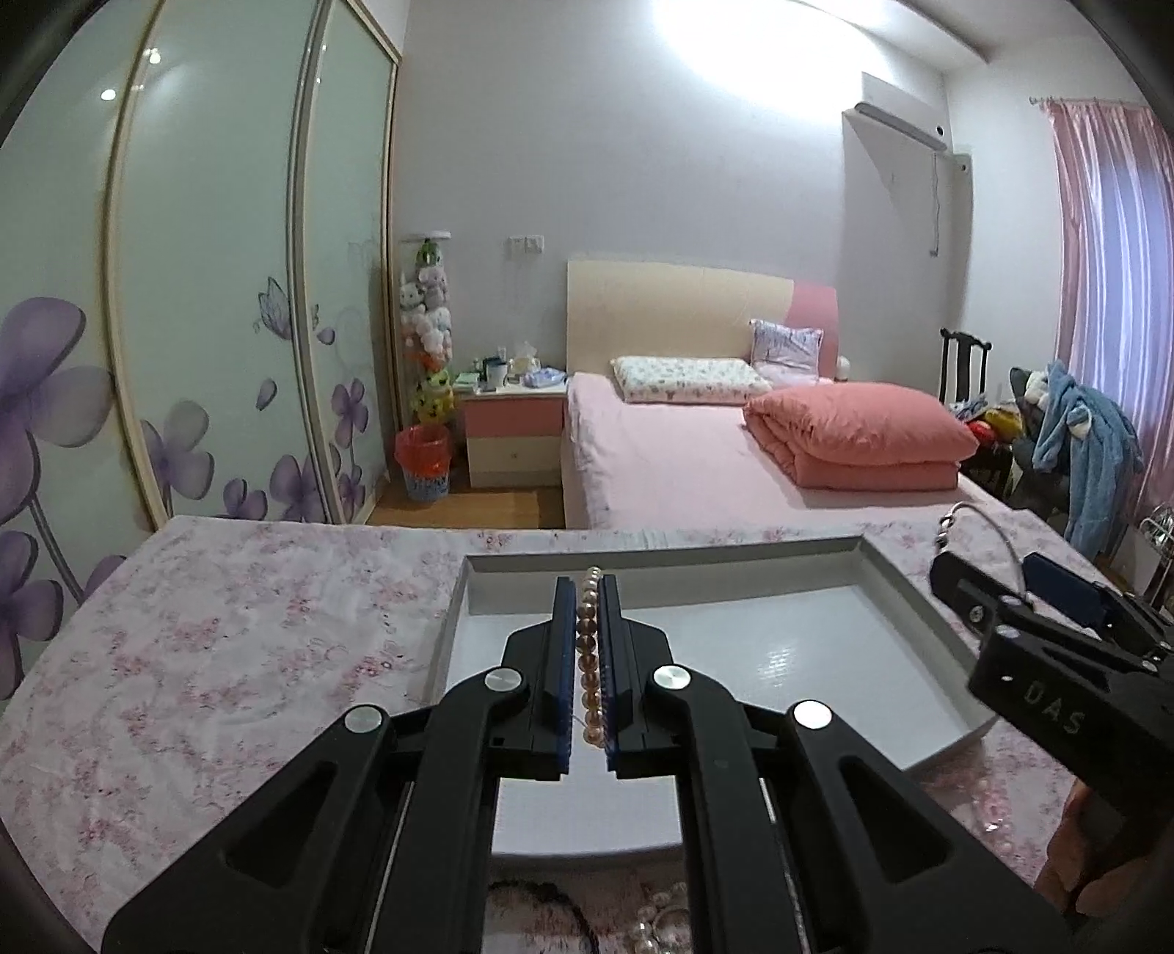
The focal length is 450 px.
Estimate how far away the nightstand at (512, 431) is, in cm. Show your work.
Actual size ~ 46.2 cm
Edges: (511, 384), (514, 486)
Apparent size = sqrt((514 - 511)**2 + (486 - 384)**2) = 102 px
Distance = focal length * actual size / apparent size = 450 * 46.2 / 102 = 203.8 cm
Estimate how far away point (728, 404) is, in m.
1.801
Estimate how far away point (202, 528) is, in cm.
36.6
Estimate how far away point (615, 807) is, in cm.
17.2
